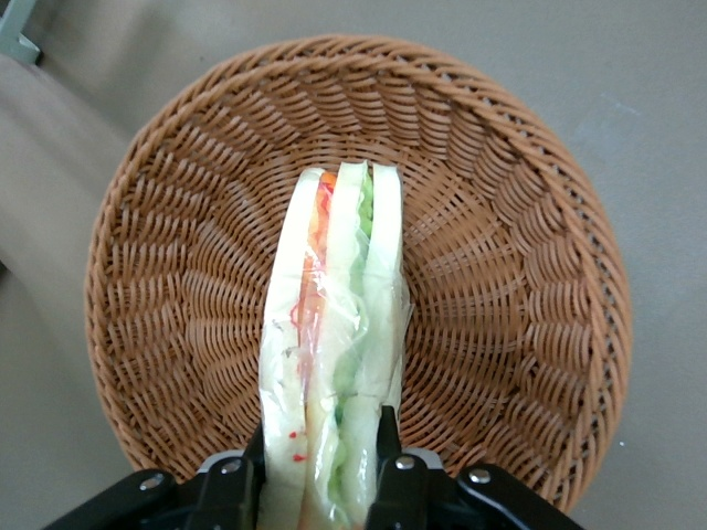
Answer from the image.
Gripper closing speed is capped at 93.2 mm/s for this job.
Prompt: Compare the depth of pixel (106, 183) and pixel (630, 255); which is closer to the camera?
Response: pixel (630, 255)

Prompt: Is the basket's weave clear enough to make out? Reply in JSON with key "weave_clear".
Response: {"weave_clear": true}

Prompt: Need depth of pixel (365, 147) from the camera. (Unit: m) Round it. Digits only.
Response: 0.25

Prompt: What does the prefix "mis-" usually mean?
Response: It usually means wrongly or badly, as in "misread".

Prompt: How far does the round reddish-brown wicker basket at (518, 298) lie from the point of view of this shot? (Unit: m) Round it. Digits only.
Response: 0.24

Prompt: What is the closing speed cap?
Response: 93.2 mm/s

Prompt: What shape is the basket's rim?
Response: Round, like a circle

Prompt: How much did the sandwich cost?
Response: The photo doesn't show a price, so I can't tell.

Prompt: What distance separates the wrapped triangular sandwich at (331, 331) from the camera? (Unit: m) Round it. Digits only.
Response: 0.15

